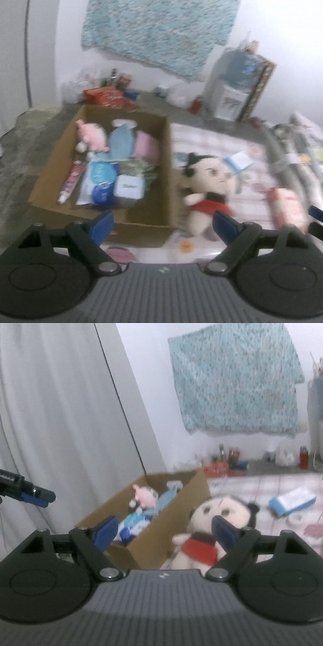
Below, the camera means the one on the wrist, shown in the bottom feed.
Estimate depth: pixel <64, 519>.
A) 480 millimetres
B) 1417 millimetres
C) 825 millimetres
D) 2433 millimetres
B)
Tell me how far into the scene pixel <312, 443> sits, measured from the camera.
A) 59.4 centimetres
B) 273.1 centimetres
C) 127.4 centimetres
C)
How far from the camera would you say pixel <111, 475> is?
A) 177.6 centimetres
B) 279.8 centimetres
A)
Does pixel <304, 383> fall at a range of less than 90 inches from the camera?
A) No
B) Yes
B)
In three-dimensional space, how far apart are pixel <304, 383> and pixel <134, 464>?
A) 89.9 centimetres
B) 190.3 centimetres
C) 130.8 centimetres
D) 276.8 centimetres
B)
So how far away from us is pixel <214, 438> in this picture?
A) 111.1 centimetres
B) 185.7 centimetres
B)
